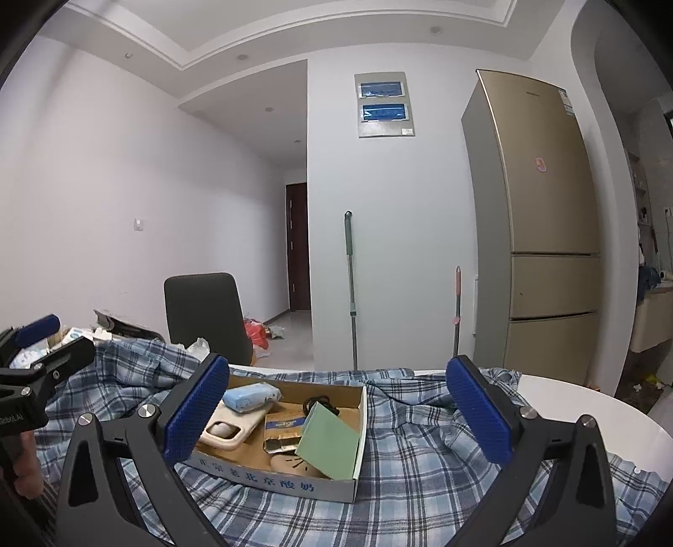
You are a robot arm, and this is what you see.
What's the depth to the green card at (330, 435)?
0.24 metres.
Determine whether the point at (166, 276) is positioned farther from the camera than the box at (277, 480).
Yes.
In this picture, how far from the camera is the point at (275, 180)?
3.81 metres.
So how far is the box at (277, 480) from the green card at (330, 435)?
0.08 metres.
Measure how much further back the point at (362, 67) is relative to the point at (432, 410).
0.95 metres.
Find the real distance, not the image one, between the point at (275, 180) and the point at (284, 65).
2.47 metres.
